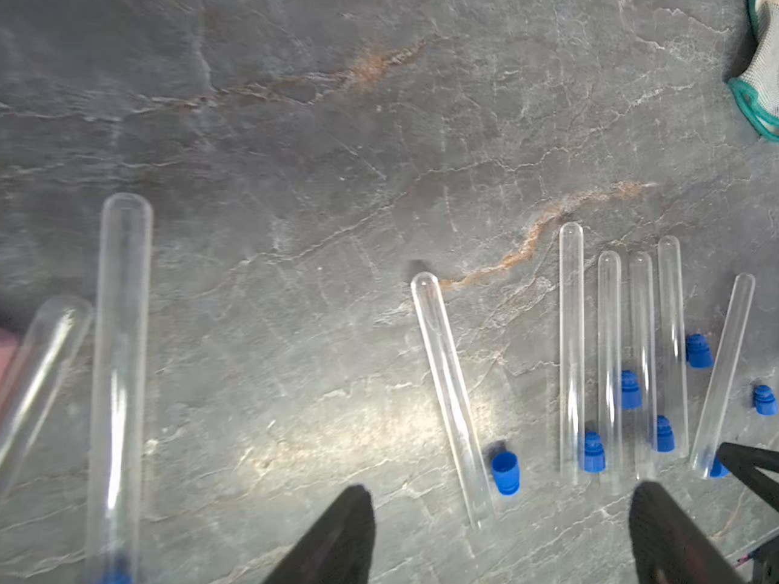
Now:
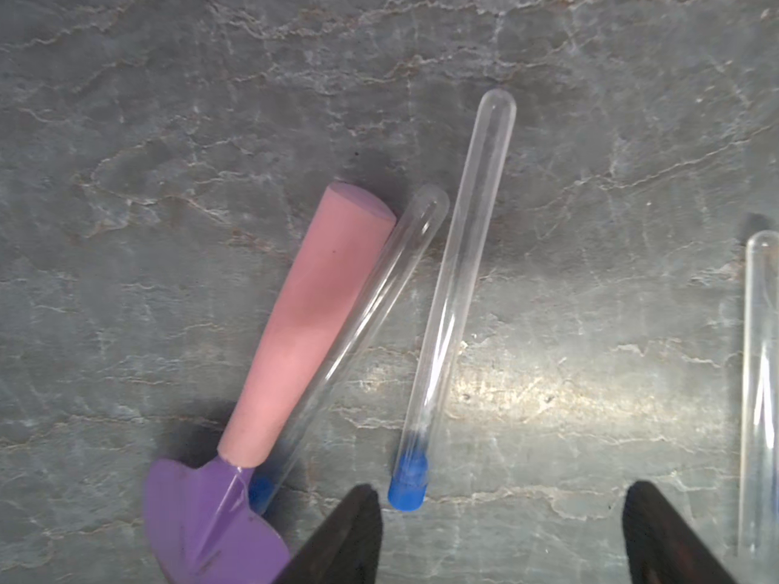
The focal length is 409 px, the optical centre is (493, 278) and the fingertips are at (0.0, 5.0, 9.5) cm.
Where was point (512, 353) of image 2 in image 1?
[214, 434]
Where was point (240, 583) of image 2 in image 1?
out of view
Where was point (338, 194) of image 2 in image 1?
out of view
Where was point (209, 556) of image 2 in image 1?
out of view
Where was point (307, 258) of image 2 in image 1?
out of view
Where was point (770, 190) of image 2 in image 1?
[421, 240]
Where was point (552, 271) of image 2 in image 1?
[238, 347]
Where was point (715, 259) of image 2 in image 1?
[392, 301]
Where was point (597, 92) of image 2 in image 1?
[243, 182]
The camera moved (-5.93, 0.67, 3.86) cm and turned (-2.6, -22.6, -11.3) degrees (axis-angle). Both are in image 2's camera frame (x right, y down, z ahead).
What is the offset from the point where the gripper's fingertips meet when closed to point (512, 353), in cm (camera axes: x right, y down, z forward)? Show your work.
Match in image 1: (214, 434)
Lens distortion: small
Without the rotation = (214, 434) rotated by (2.6, 22.6, 11.3) degrees = (392, 356)
Shift in x = 392 - 512 = -120 px
Pixels from centre = 392 - 493 = -101 px
Depth = (focal length × move right - pixels from centre × move ahead) / shift = (409 × (-5.93) - (-101) × 3.86) / (-120) = (-2425.37 - (-389.86)) / (-120) = -2035.51 / (-120) = 17.0 cm
Right of the camera ≈ 0.8 cm
Down from the camera ≈ 2.9 cm
Offset = (right, down, depth) - fingertips = (0.8, 2.9, 17.0) - (0.0, 5.0, 9.5) = (0.8, -2.1, 7.5) cm
If I closed now, would that point be between the fingertips? no
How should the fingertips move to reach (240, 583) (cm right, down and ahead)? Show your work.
Match in image 1: out of view, so can't triangulate
Depth ≈ 16.0 cm
Right of the camera ≈ -10.0 cm
Down from the camera ≈ 11.2 cm
Offset = (right, down, depth) - fingertips = (-10.0, 11.2, 16.0) - (0.0, 5.0, 9.5) = (-10.0, 6.2, 6.5) cm
If I closed now, would that point be between the fingertips? no
